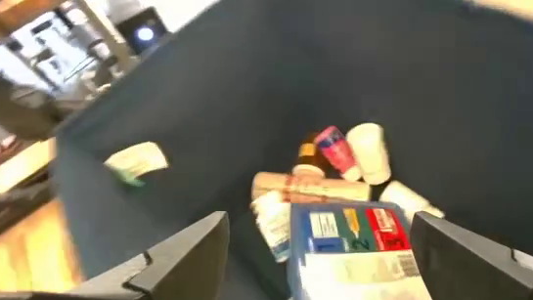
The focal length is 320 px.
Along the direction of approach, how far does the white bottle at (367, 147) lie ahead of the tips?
25.6 centimeters
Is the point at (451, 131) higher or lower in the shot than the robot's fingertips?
higher
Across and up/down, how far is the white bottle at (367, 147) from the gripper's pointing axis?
6.8 centimeters right and 4.1 centimeters down
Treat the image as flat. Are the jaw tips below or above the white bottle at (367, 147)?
below
